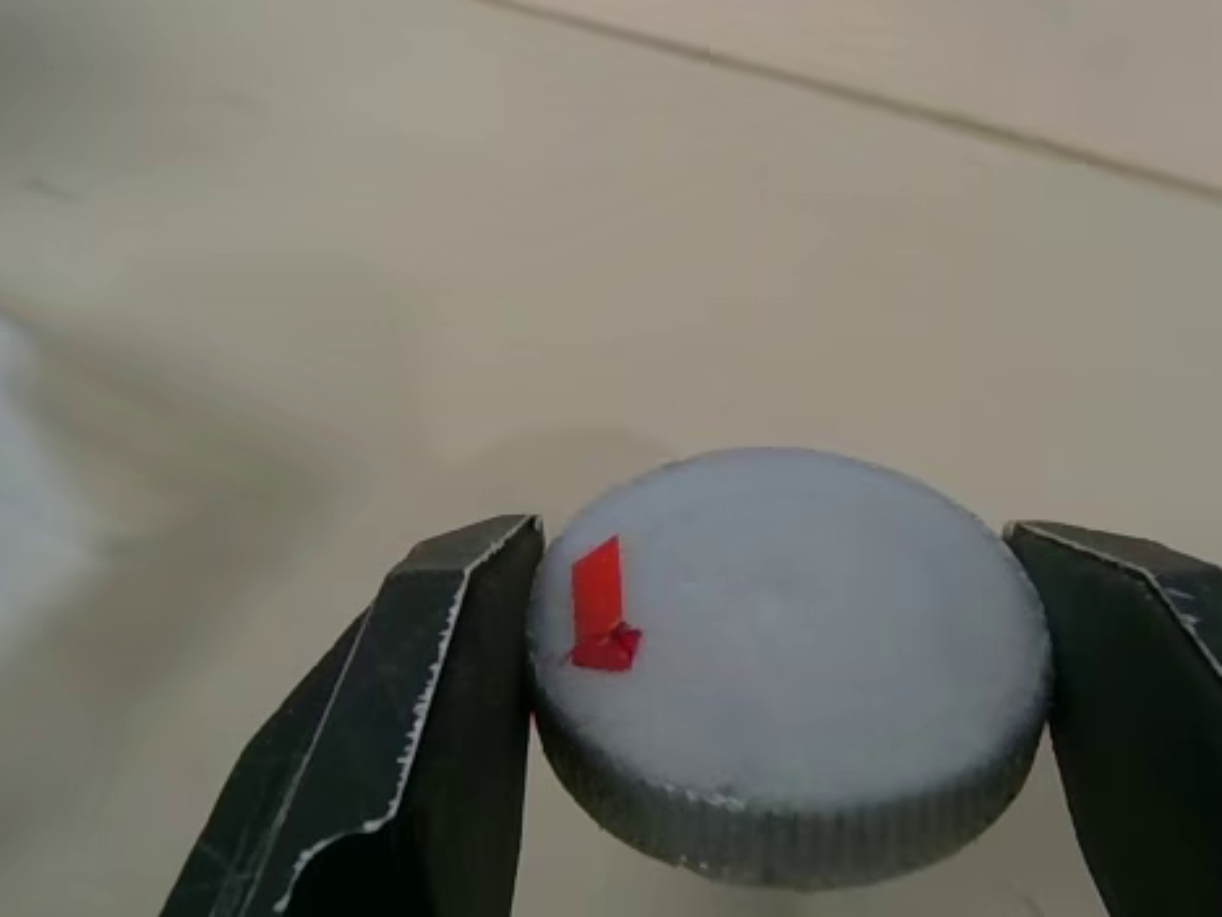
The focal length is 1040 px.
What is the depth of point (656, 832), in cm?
7.6
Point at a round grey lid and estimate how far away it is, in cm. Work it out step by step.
Position in the image: (789, 657)
Edges: (533, 668), (1050, 668)
Span in the image = 1050 - 533 = 517 px
Actual span ≈ 4.3 cm
Depth = focal length · actual span / span in the image = 1040 · 4.3 / 517 = 8.6 cm
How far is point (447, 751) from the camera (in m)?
0.066
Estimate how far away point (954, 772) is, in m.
0.076
